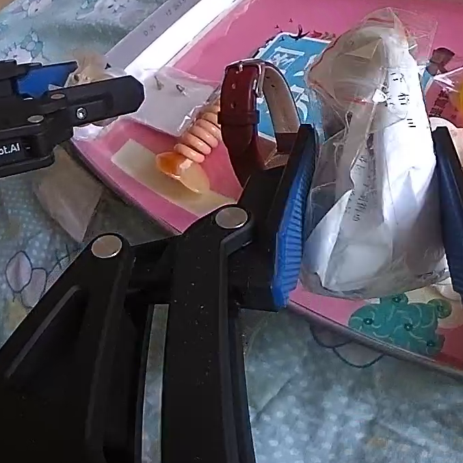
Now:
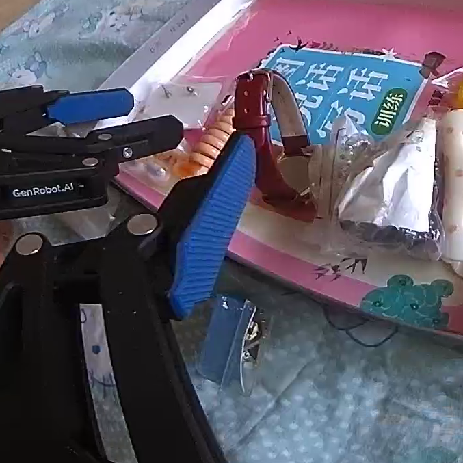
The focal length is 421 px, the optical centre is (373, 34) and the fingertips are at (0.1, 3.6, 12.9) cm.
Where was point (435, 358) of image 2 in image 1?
[426, 384]
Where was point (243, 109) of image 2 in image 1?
[229, 104]
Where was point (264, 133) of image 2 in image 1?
[251, 130]
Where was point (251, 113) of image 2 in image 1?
[238, 109]
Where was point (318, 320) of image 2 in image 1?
[303, 335]
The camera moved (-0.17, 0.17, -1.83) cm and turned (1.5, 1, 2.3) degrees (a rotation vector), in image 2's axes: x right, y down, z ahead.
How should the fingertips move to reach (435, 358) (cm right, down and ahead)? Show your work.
In image 1: (426, 384)
Lens distortion: too large to triangulate
Depth: about 13.1 cm
Right of the camera: about 2.5 cm
Down from the camera: about 13.1 cm
Offset = (right, down, depth) - fingertips = (2.5, 13.1, 13.1) - (0.1, 3.6, 12.9) = (2.4, 9.5, 0.2) cm
Would the fingertips close on that exact spot? no
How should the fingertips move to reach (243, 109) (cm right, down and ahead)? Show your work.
In image 1: (229, 104)
Lens distortion: small
Corrected for the turn = (229, 104) rotated by (-1.5, -1, -2.3) degrees = (223, 122)
Parallax in x = 223 - 243 = -20 px
Pixels from centre = 223 - 373 = -150 px
Depth = (focal length * move right - pixels from centre * move ahead) / parallax = (421 * (-0.17) - (-150) * (-1.83)) / (-20) = (-71.57 - 274.5) / (-20) = -346.07 / (-20) = 17.3 cm
Right of the camera: about -5.6 cm
Down from the camera: about 3.2 cm
Offset = (right, down, depth) - fingertips = (-5.6, 3.2, 17.3) - (0.1, 3.6, 12.9) = (-5.7, -0.4, 4.4) cm
Would the fingertips close on that exact spot? no
